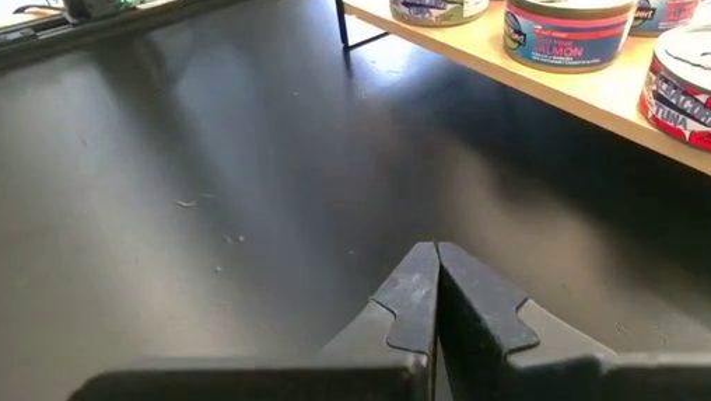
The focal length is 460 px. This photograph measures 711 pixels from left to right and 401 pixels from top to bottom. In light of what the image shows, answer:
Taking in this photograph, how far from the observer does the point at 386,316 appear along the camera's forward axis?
70mm

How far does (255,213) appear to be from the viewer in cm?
27.9

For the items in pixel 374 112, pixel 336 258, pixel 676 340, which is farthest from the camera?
pixel 374 112

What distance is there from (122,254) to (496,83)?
0.290 metres

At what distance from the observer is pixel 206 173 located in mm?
313

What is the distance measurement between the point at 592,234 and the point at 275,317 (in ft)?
0.558

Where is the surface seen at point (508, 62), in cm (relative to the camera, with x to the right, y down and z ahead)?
(10.3, -9.2, 29.3)

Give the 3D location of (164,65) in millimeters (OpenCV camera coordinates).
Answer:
(-182, -130, 449)

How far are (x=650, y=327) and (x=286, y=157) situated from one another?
0.233m

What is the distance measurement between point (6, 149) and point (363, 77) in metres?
0.277

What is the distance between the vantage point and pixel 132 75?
0.440m

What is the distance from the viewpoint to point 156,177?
1.035 ft

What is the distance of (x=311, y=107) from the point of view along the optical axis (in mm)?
363

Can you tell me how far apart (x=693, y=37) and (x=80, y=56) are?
0.533 metres

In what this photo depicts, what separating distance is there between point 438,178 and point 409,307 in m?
0.216

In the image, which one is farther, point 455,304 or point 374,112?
point 374,112

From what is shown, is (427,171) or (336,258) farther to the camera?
(427,171)

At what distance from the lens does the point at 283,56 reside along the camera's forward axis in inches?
17.22

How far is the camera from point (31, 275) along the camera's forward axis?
0.859 feet

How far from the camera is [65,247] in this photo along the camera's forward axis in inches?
10.85

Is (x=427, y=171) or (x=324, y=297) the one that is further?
(x=427, y=171)

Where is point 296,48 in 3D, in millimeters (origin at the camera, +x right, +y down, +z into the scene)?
(-57, -149, 449)

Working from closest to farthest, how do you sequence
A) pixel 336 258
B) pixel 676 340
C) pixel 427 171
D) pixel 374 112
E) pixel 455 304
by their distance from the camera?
pixel 455 304, pixel 676 340, pixel 336 258, pixel 427 171, pixel 374 112
